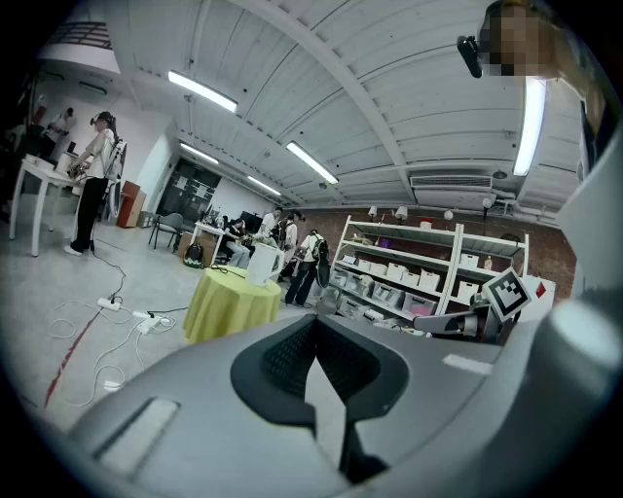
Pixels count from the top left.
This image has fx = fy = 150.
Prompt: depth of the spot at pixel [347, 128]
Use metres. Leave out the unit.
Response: 1.83

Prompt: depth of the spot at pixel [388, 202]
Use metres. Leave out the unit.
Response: 2.96

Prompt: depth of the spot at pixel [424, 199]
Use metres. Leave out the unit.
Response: 2.19

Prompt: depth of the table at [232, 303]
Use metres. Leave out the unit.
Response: 0.65

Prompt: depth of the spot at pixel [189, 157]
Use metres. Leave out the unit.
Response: 3.48

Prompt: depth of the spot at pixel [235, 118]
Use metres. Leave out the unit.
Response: 2.02

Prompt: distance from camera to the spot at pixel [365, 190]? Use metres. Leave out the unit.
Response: 3.33

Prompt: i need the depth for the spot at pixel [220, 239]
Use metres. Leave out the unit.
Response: 2.58

